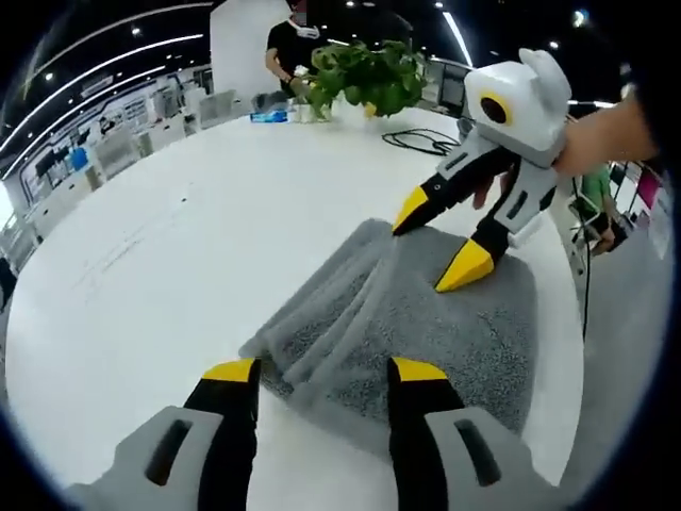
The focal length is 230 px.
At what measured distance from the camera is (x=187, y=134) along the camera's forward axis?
185.1 centimetres

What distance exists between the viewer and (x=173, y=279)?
0.187 metres

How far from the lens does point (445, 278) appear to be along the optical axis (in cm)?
15.0

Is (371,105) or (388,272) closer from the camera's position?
(388,272)

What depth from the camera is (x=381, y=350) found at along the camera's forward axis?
0.121m

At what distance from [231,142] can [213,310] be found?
0.539 m

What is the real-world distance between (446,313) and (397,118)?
0.939 m

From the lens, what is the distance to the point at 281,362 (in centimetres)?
11.5

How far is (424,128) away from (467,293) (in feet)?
2.612

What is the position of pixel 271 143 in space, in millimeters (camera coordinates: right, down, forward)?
(-151, -282, 483)

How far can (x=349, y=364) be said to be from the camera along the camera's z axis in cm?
11.3

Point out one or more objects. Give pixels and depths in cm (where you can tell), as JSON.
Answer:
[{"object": "potted plant", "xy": [367, 75], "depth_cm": 42.8}, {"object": "black cable", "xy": [420, 138]}, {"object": "white table", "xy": [160, 245], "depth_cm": 22.3}, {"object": "person", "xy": [298, 43]}, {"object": "grey towel", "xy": [426, 319], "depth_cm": 13.5}]

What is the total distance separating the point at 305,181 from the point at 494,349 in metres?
0.313

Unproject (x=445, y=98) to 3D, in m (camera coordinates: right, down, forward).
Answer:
(3.217, -4.640, 4.688)

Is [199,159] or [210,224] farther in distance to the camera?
[199,159]

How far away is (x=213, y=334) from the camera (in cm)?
15.1

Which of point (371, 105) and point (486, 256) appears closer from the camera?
point (486, 256)

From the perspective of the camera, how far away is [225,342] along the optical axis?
0.148 meters
